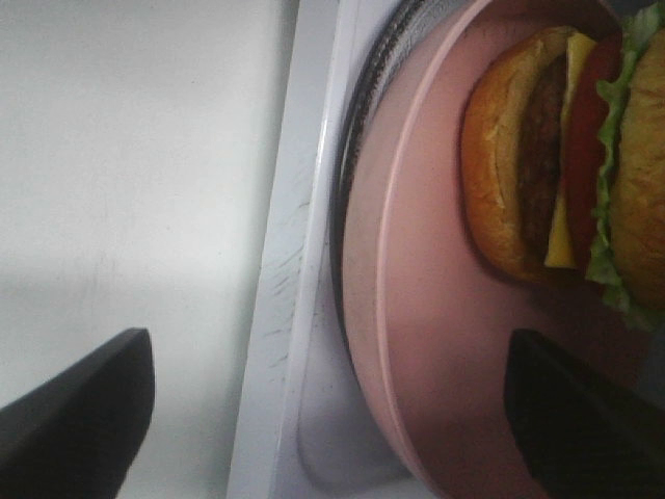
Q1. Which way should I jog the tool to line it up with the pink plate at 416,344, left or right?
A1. right

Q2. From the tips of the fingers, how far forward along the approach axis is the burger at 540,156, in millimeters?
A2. approx. 79 mm

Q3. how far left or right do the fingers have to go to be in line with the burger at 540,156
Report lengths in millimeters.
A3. right by 75 mm

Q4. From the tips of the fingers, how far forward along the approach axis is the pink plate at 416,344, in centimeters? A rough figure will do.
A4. approx. 7 cm

